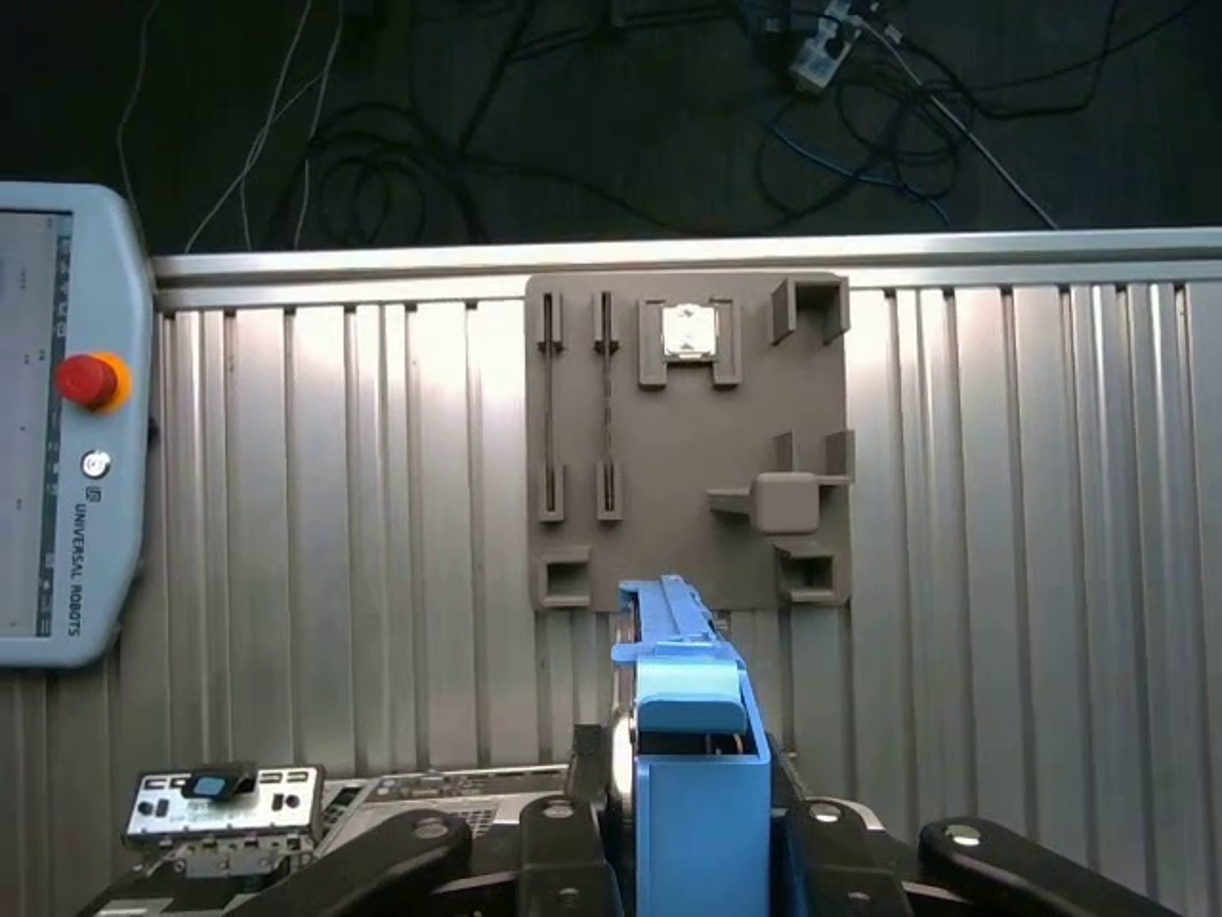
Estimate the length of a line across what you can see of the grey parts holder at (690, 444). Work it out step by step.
Real size ≈ 20.0 cm
Edges: (527, 442), (852, 442)
Size in pixels = 852 − 527 = 325 px
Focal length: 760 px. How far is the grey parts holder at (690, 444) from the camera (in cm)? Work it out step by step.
Depth = focal length × real size / size in pixels = 760 × 20.0 / 325 = 46.8 cm
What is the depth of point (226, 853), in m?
0.36
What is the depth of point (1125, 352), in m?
0.50
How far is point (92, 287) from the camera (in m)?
0.46
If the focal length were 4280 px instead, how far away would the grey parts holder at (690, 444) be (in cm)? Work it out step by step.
Depth = focal length × real size / size in pixels = 4280 × 20.0 / 325 = 263.4 cm
